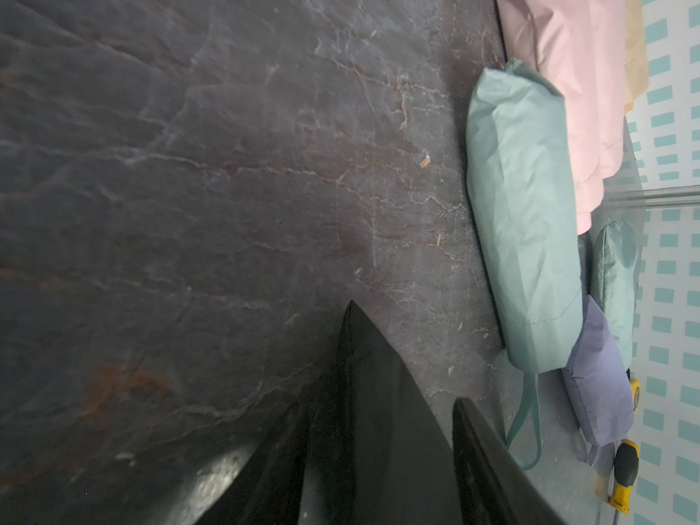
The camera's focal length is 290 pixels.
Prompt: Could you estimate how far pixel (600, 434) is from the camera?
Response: 0.308m

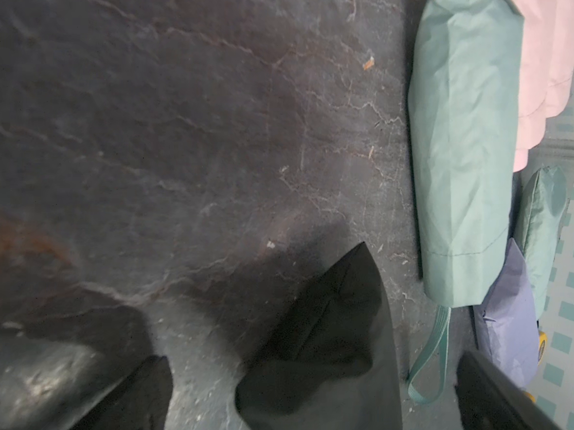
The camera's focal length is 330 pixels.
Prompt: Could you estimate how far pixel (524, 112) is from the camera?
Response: 0.207m

